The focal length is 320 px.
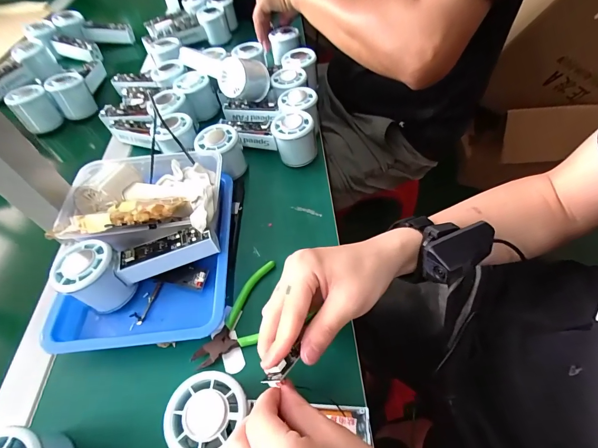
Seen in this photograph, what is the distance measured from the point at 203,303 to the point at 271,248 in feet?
0.326

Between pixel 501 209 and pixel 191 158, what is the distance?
1.156 ft

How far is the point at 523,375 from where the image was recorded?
30.3 cm

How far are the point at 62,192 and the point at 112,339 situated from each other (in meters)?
0.177

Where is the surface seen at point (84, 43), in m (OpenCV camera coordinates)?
(-0.446, -0.374, 0.656)

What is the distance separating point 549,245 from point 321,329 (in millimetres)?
273

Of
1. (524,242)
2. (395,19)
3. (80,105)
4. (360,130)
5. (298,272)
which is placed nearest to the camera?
(298,272)

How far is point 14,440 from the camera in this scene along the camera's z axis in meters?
0.229

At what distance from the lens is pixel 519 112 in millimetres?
1027

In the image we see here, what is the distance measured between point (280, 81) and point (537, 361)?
1.551 feet

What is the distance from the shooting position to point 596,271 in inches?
12.15

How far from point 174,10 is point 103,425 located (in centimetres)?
79.5

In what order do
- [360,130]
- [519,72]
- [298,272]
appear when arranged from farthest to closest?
[519,72], [360,130], [298,272]

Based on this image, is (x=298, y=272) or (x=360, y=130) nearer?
(x=298, y=272)

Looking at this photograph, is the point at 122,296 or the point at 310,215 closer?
the point at 122,296

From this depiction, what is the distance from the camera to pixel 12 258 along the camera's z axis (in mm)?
625

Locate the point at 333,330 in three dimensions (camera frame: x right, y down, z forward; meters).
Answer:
(0.026, 0.081, 0.241)

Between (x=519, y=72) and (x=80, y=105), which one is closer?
(x=80, y=105)

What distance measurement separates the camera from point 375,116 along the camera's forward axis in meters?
0.651

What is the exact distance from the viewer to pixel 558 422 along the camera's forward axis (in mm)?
274

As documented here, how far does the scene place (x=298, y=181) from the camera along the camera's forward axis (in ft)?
1.436

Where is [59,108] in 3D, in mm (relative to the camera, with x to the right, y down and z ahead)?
(-407, -197, 539)

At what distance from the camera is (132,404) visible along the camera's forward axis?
11.58 inches
